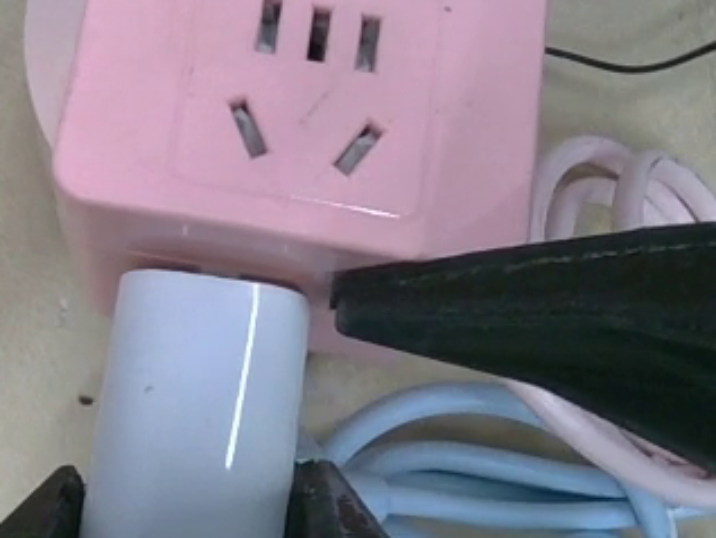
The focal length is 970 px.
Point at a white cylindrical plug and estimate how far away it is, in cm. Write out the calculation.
Location: (193, 460)
Endpoints: (98, 427), (295, 454)
Apparent size = sqrt((295 - 98)**2 + (454 - 427)**2) = 199 px
Real size ~ 2.6 cm
Distance from the camera = focal length * real size / apparent size = 970 * 2.6 / 199 = 12.7 cm
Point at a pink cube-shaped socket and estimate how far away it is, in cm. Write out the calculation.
Location: (299, 120)
Endpoints: (80, 42), (536, 123)
Apparent size = sqrt((536 - 80)**2 + (123 - 42)**2) = 463 px
Real size ~ 5.8 cm
Distance from the camera = focal length * real size / apparent size = 970 * 5.8 / 463 = 12.2 cm
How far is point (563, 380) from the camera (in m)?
0.122
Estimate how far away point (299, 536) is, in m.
0.121
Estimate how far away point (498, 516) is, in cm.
24.3
